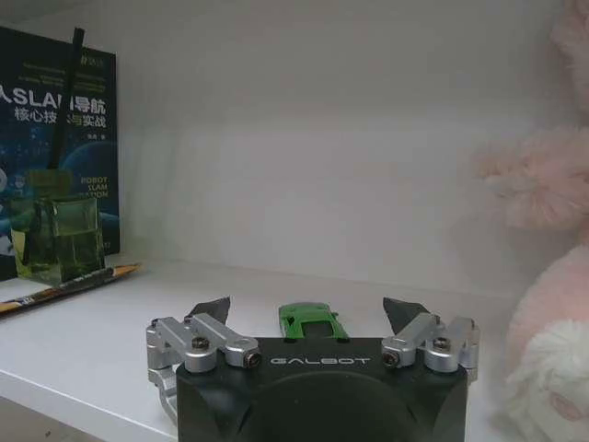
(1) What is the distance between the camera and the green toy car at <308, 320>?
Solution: 22.2 cm
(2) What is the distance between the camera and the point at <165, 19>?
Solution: 40.8 cm
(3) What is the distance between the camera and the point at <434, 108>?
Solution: 30.8 cm
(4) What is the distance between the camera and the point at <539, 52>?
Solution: 27.1 cm
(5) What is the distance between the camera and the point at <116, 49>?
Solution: 44.7 cm
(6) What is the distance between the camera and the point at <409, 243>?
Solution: 33.5 cm
